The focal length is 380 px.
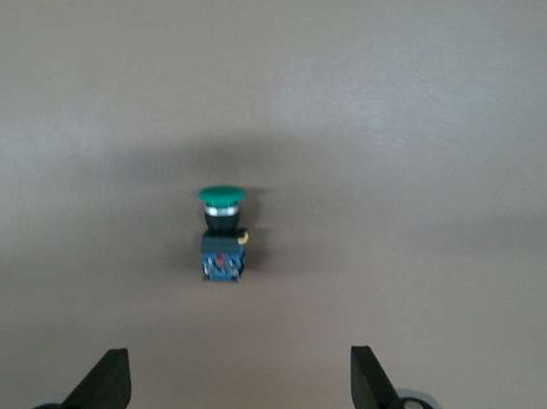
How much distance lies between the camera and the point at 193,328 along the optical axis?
36.4 centimetres

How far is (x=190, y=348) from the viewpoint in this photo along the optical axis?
36.9 cm

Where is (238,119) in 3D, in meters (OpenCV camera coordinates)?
(-0.029, -0.071, 0.318)

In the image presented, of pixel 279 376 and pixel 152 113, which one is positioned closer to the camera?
pixel 152 113

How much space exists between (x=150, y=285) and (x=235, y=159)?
149 millimetres

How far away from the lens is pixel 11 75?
0.33 meters

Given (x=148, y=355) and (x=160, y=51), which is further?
(x=148, y=355)

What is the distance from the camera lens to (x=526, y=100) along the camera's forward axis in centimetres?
29.2

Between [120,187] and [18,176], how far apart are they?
0.10 meters

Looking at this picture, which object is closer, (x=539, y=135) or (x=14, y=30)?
(x=539, y=135)

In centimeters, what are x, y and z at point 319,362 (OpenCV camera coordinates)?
(4.4, 15.2, 35.6)

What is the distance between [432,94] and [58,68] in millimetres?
314

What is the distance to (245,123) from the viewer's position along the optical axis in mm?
318

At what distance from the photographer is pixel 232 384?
0.37 m

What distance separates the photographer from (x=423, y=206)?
0.32m

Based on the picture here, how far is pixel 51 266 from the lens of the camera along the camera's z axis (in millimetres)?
367

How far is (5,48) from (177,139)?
0.566 ft

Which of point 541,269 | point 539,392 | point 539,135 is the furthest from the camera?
point 539,392

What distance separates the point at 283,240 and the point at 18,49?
0.29 metres

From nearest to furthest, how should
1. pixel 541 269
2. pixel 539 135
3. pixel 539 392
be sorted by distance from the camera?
1. pixel 539 135
2. pixel 541 269
3. pixel 539 392

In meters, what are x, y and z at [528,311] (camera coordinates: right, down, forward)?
(0.221, 0.093, 0.324)

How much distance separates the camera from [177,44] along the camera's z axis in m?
0.31

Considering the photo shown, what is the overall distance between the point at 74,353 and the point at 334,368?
0.887 ft
